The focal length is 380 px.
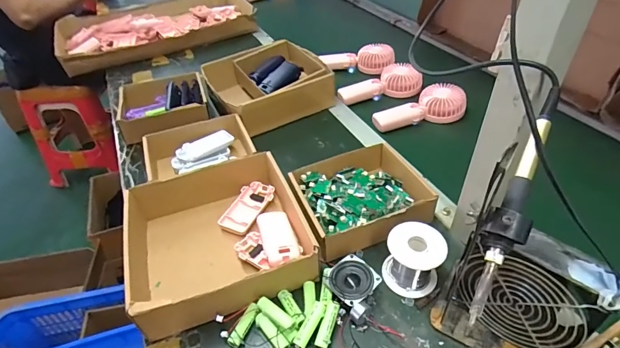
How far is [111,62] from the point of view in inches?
36.50

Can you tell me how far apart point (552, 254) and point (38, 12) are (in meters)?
1.43

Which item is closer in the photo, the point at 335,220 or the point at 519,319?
the point at 519,319

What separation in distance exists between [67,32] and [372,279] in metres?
1.12

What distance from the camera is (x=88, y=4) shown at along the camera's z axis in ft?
4.23

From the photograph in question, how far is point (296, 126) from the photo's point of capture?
2.347ft

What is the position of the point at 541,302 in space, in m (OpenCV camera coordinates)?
(0.210, 0.117, 0.343)

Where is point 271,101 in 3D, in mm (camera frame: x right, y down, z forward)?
(-69, -131, 682)

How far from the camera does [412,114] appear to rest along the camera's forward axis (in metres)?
0.71

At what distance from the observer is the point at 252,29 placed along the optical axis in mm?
1025

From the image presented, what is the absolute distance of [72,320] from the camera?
939 millimetres

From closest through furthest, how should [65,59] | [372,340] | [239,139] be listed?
1. [372,340]
2. [239,139]
3. [65,59]

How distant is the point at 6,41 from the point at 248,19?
2.697ft

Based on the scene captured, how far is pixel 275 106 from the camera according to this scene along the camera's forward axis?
0.69 m

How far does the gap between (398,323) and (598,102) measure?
0.56m

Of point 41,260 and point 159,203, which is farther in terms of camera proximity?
point 41,260

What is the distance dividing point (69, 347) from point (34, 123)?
1006 mm

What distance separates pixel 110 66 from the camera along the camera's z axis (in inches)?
36.82

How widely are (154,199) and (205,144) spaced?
14.5 cm

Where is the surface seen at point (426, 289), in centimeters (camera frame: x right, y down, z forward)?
(14.0, 13.9, 45.4)

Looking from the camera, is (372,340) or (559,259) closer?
(559,259)

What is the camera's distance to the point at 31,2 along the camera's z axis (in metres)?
1.13

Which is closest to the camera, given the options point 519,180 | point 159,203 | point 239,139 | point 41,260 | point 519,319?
point 519,180
